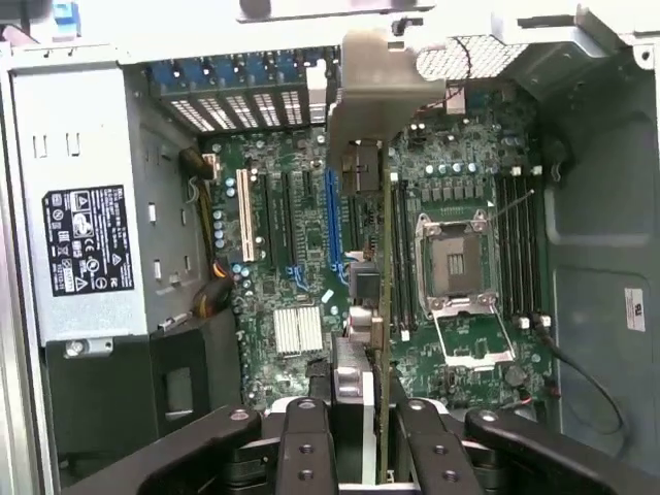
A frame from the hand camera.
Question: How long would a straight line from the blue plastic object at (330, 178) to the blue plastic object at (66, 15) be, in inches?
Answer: 12.1

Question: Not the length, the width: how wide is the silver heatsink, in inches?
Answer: 1.7

